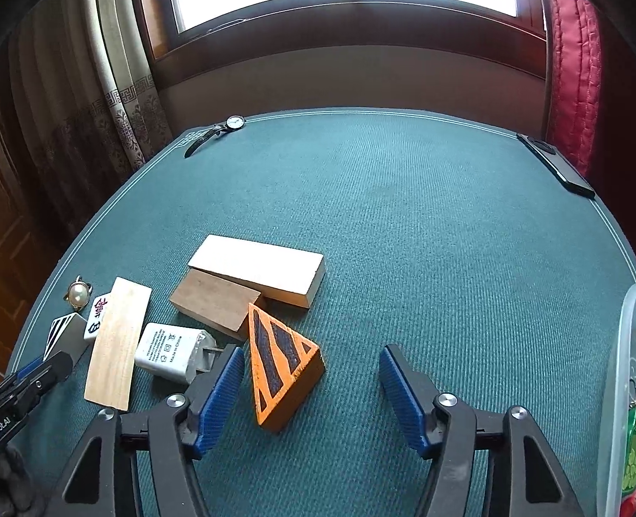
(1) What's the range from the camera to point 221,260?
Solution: ~163 mm.
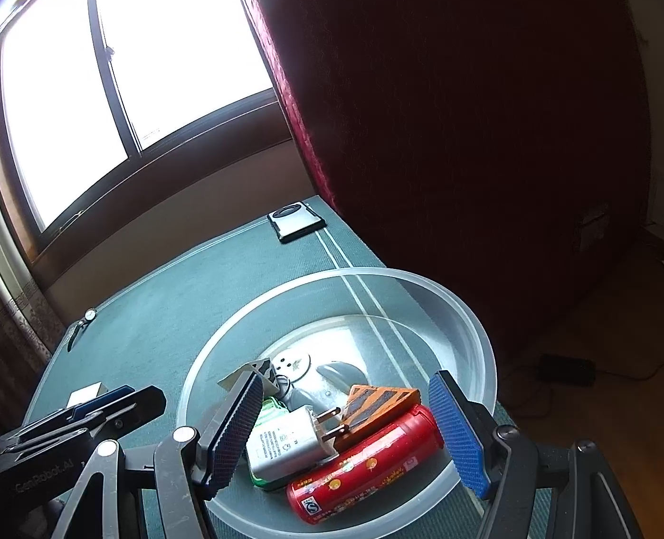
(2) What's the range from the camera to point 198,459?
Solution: ~63 mm.
